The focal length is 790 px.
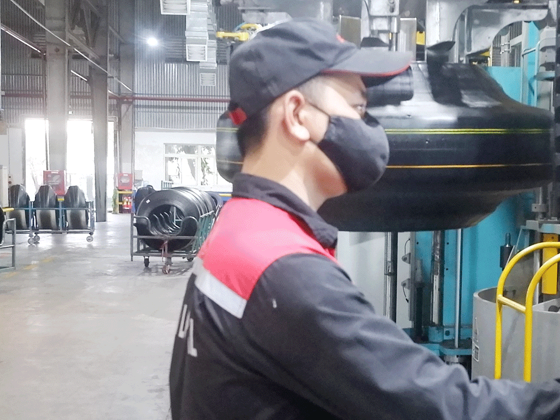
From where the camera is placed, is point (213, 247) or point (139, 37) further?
point (139, 37)

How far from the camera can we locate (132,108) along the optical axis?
2611cm

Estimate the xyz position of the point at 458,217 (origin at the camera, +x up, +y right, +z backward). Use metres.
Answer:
(-0.03, 0.68, -2.95)

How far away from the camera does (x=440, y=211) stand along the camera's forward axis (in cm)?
286

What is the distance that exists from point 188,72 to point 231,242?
2523cm

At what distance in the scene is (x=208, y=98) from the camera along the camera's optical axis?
2572cm

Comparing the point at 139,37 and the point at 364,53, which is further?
the point at 139,37

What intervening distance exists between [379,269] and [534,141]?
229 centimetres

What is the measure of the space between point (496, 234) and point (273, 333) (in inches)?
126

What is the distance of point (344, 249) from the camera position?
16.6ft

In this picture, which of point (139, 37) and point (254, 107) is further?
point (139, 37)

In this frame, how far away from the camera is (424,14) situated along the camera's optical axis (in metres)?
3.61

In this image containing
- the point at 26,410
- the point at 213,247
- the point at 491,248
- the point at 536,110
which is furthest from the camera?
the point at 26,410

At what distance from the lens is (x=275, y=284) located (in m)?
1.27

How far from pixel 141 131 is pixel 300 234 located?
25355 millimetres

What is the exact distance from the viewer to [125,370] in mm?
6643

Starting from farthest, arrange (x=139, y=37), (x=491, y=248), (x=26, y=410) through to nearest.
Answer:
(x=139, y=37) > (x=26, y=410) > (x=491, y=248)

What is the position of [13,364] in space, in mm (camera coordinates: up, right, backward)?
(-1245, -2096, -6830)

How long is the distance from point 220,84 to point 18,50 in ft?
20.1

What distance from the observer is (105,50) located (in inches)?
867

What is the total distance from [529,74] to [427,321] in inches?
59.2

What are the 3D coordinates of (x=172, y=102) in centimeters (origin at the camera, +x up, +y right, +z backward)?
(344, -332, -2607)

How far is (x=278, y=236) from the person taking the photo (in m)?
1.34
